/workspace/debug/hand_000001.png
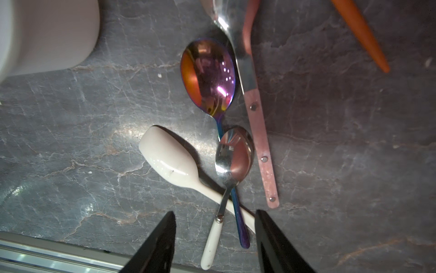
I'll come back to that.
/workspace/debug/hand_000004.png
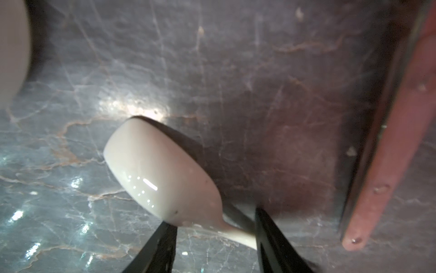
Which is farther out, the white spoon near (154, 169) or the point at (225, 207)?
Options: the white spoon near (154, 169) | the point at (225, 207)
the point at (225, 207)
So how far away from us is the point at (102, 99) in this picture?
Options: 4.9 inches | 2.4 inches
2.4 inches
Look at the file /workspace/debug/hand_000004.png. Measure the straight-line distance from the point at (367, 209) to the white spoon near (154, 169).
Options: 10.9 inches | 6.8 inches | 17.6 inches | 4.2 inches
4.2 inches
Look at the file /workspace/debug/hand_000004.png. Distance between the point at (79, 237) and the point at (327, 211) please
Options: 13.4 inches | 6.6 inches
6.6 inches
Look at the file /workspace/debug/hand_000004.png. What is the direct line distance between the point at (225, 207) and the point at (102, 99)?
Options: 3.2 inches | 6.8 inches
3.2 inches
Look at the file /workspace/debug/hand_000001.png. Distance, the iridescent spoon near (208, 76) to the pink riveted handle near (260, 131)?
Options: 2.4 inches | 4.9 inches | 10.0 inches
2.4 inches
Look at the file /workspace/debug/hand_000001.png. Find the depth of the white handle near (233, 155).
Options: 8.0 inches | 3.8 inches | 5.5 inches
5.5 inches
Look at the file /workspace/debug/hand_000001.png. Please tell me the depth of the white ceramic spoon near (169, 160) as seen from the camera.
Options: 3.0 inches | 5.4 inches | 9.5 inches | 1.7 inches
5.4 inches
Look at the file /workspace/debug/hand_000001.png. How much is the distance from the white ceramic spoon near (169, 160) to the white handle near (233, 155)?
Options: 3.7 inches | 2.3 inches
2.3 inches
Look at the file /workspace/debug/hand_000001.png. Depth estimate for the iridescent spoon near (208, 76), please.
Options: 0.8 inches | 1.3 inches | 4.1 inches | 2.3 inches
4.1 inches
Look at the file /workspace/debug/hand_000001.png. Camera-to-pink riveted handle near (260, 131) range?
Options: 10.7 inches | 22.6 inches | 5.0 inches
5.0 inches
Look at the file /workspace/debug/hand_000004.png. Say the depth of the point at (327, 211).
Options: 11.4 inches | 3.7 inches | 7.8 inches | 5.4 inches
3.7 inches
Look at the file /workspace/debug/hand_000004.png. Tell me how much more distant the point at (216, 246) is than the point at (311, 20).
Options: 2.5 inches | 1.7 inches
2.5 inches
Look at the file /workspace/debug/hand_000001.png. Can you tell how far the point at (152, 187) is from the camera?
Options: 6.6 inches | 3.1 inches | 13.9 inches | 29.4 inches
6.6 inches
